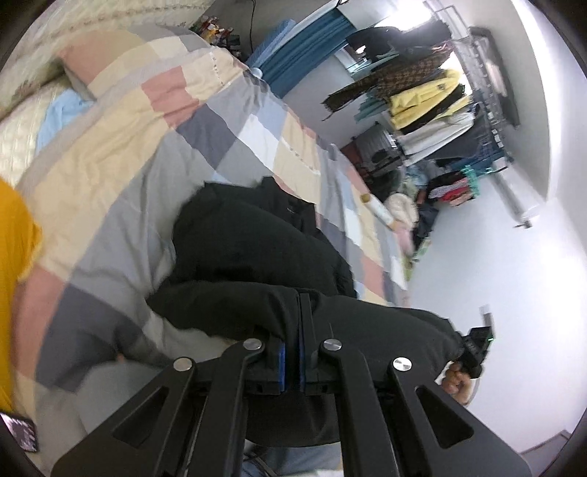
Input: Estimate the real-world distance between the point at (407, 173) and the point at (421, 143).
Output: About 78.9 cm.
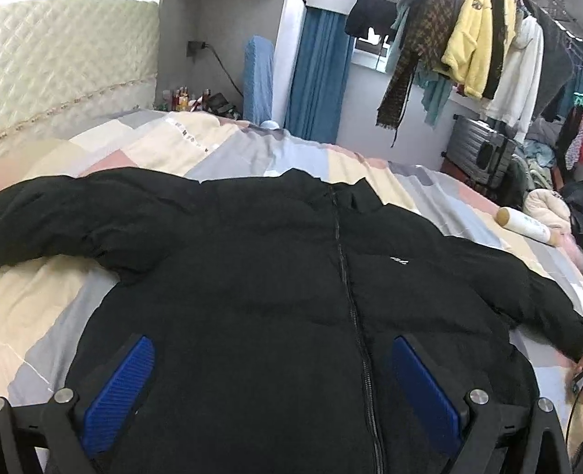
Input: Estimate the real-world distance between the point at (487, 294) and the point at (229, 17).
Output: About 148.5 cm.
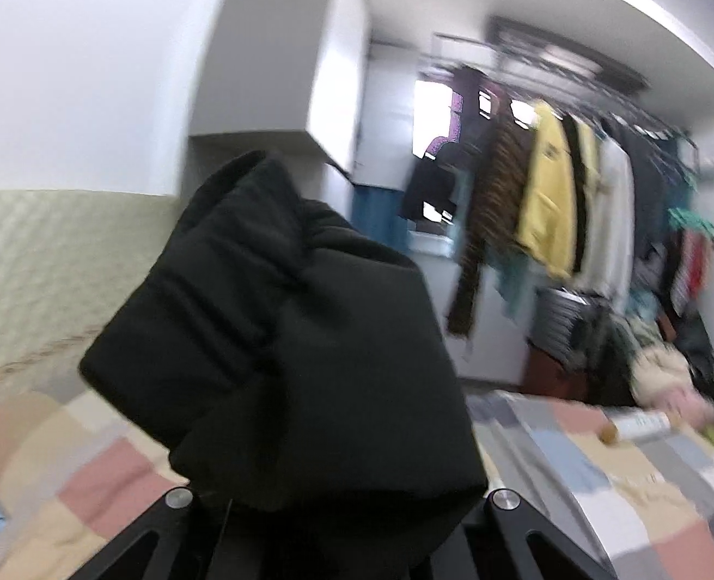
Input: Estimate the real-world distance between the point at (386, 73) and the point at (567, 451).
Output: About 211.5 cm.
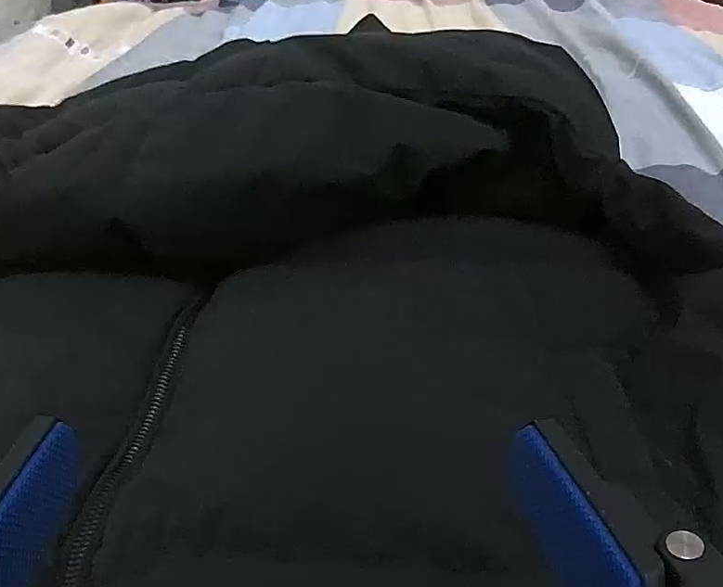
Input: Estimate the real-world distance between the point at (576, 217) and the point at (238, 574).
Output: About 22.5 cm.
